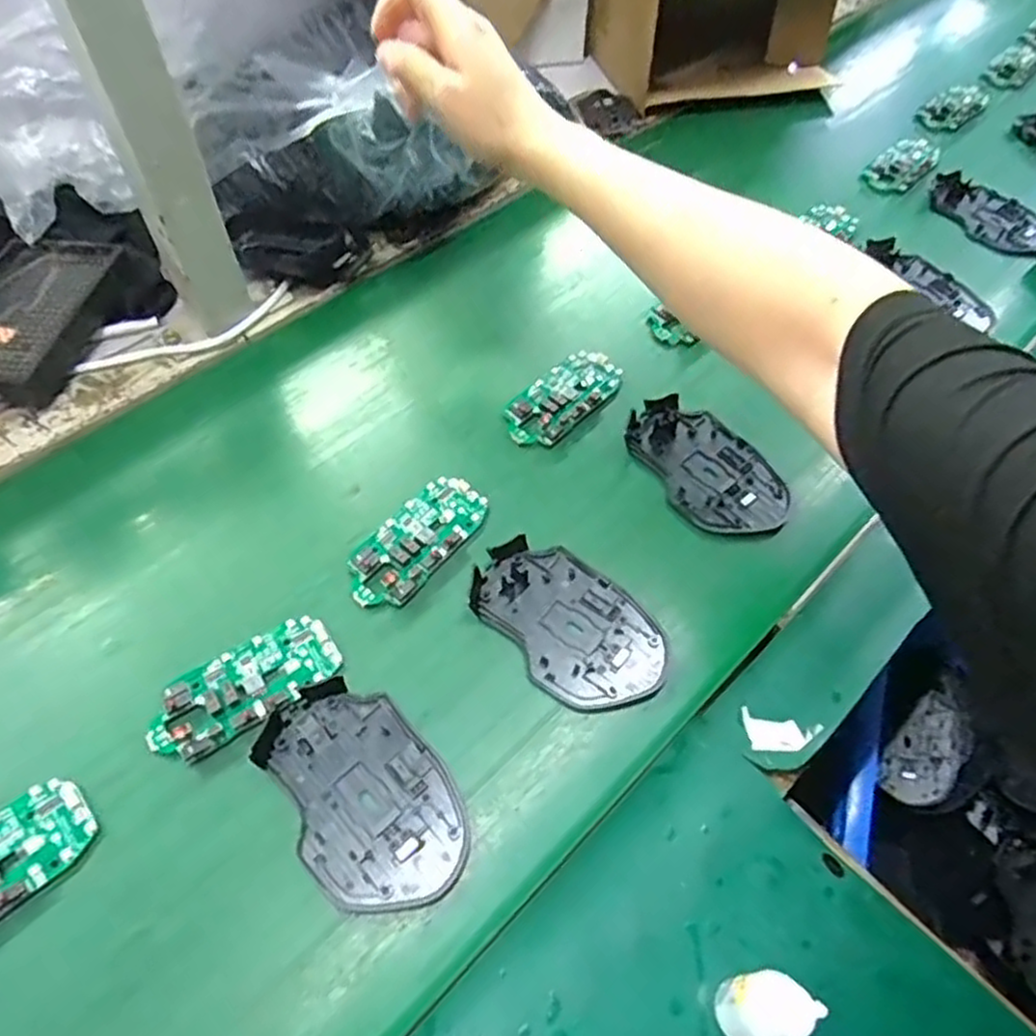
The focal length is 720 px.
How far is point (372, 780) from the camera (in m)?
0.344
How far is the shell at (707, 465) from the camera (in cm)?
47.3
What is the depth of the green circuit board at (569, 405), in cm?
50.1
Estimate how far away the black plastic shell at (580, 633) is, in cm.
40.5
